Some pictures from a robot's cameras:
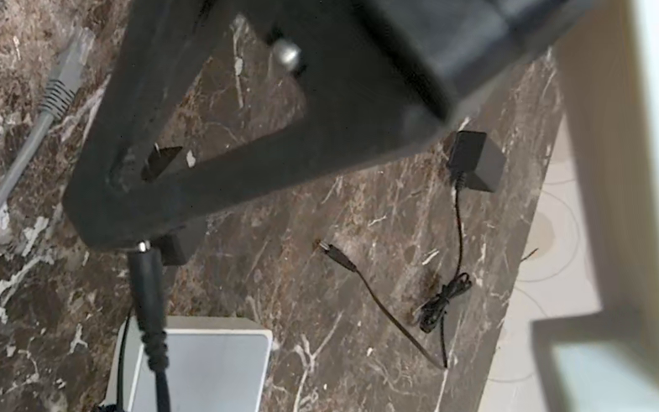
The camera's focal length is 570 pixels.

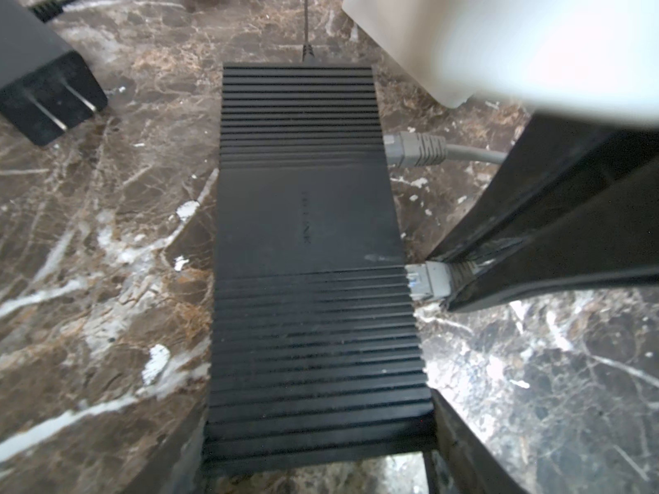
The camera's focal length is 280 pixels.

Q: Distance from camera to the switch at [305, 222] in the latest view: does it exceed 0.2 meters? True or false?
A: False.
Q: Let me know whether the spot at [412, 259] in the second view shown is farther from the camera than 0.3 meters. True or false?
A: False.
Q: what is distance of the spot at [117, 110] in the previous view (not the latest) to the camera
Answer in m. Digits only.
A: 0.116
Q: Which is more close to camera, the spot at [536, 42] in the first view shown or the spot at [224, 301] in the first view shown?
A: spot at [536, 42] in the first view shown
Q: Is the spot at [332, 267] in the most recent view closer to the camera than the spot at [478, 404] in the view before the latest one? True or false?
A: True.
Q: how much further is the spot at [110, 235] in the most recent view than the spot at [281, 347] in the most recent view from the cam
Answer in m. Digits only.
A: 0.026
